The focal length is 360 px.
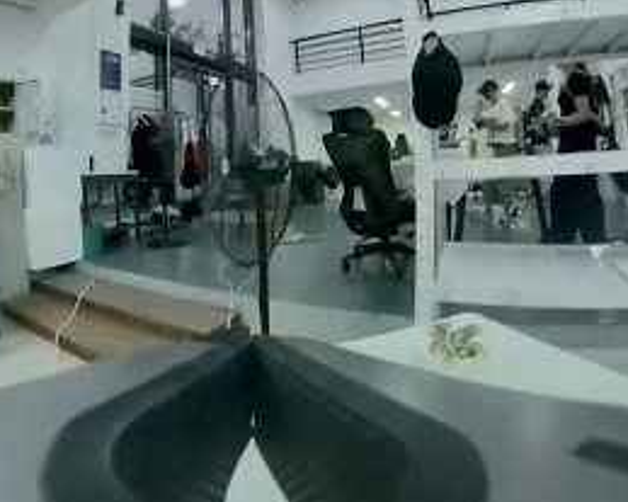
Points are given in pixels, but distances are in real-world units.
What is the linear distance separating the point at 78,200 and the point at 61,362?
155.8 cm

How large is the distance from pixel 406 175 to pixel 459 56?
1.94 metres

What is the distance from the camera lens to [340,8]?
6425mm

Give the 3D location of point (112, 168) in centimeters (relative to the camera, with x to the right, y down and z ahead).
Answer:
(-212.8, -81.7, 343.3)

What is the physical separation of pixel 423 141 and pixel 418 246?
11.97 inches

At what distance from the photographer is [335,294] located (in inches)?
83.33

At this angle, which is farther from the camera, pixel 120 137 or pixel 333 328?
pixel 120 137

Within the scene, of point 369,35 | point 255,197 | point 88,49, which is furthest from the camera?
point 369,35

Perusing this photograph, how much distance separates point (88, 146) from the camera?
3110 millimetres

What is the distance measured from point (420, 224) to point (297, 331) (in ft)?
3.74

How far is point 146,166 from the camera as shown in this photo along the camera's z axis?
11.921 feet

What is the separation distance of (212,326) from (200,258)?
3.873 ft

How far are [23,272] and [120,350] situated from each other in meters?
1.37

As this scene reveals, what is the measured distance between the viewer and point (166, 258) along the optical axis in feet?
9.65

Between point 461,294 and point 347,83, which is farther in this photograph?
point 347,83

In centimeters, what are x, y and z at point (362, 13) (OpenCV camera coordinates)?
(112.0, -464.0, 631.9)

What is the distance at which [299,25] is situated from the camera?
6.84 metres

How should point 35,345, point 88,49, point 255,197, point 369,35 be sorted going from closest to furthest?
point 255,197 < point 35,345 < point 88,49 < point 369,35

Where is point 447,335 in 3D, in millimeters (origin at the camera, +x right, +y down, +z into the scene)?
(171, 112, 479)

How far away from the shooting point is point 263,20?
5.95m

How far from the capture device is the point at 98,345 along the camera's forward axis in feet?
5.97

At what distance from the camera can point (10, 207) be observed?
2178 millimetres
